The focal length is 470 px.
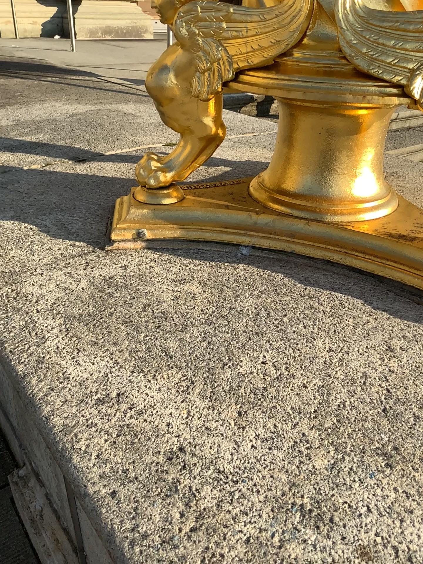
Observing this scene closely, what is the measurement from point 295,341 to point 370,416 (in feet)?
0.51

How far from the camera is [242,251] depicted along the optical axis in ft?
3.03

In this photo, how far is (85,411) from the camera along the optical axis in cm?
57

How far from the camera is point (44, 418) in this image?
0.58 meters

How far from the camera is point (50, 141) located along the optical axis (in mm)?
1628

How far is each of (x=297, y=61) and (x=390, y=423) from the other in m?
0.56

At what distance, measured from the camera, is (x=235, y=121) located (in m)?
2.10

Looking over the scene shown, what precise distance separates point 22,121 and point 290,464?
1.80 metres

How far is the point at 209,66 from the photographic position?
809 mm

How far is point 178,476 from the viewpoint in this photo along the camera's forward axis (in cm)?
49

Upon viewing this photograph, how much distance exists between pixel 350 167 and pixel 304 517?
656 mm

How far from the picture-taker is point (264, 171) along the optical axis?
1.02m

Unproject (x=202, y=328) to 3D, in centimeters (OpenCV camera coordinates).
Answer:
(-1, 8, 71)

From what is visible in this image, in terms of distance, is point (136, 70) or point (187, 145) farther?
point (136, 70)

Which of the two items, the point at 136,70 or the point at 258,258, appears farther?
the point at 136,70

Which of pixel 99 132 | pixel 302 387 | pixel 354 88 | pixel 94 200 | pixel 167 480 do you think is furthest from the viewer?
pixel 99 132

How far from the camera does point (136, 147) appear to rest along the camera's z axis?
1.57 metres

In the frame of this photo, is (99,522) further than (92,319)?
Yes

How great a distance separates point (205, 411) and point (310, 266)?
0.41 meters

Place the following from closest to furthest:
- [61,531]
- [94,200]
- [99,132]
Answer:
[94,200], [61,531], [99,132]

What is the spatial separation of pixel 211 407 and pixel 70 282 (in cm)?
38

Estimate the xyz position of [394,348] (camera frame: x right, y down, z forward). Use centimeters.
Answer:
(27, 11, 68)

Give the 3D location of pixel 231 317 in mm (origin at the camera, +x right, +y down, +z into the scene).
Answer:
(33, 65, 739)
